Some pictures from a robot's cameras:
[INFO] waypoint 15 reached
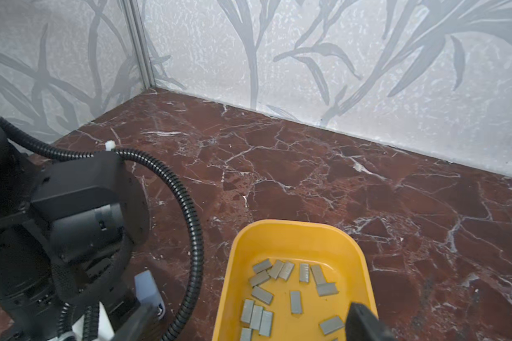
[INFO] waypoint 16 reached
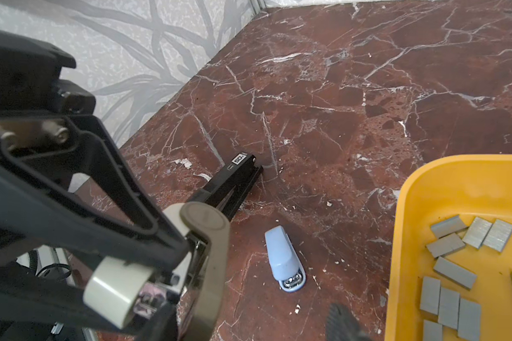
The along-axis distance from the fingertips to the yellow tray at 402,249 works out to 96 millimetres.
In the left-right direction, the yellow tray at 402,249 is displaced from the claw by 118 millimetres right.
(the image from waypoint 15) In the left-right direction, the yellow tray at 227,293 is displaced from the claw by 22 millimetres left.
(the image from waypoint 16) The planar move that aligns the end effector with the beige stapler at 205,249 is 16 millimetres left and 5 millimetres up.
